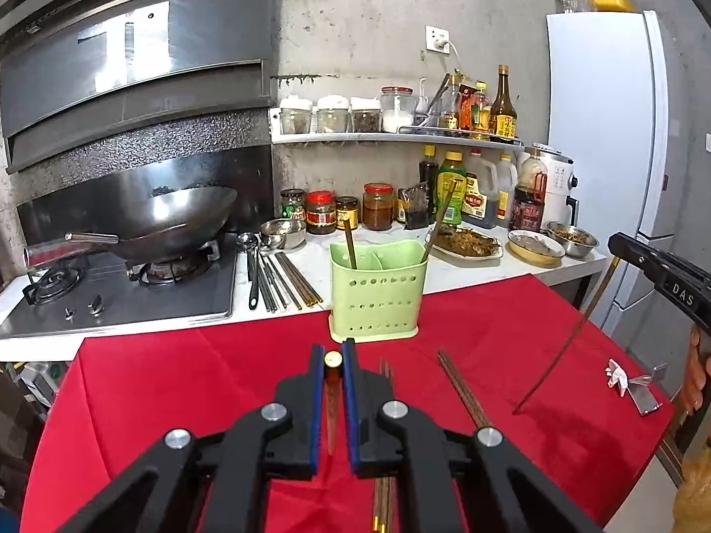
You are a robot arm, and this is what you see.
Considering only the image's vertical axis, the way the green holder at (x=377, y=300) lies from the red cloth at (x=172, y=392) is up.
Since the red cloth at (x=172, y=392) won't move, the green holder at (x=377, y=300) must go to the left in the image to meet it.
